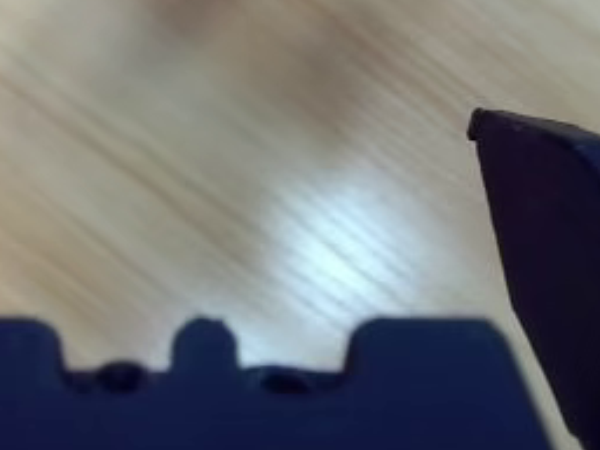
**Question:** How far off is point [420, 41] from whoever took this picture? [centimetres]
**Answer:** 24.0 centimetres

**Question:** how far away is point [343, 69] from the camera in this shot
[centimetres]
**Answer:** 24.0 centimetres

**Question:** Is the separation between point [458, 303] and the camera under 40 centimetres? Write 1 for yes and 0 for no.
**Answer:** 1

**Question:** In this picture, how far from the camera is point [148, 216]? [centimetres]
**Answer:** 24.2 centimetres

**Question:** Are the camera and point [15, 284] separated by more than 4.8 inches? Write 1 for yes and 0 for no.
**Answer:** 1

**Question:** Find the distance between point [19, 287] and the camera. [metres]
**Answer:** 0.242 metres

